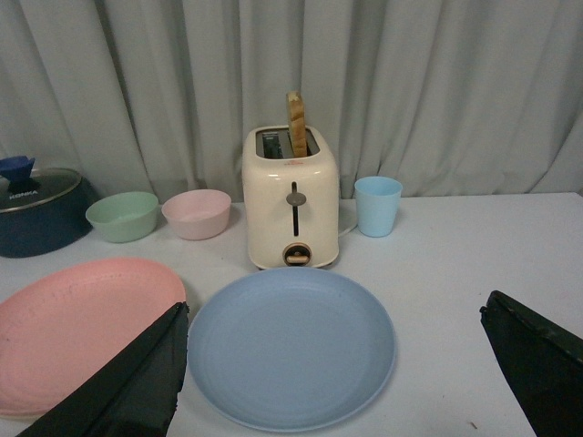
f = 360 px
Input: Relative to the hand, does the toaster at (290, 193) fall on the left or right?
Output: left
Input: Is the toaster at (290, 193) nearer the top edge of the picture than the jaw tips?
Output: yes
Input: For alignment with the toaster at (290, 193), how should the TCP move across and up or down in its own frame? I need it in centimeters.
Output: left 1.2 centimeters, down 12.6 centimeters
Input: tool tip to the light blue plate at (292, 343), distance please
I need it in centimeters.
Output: 33.0 centimeters
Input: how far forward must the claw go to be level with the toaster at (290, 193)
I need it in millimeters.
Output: 337 millimeters
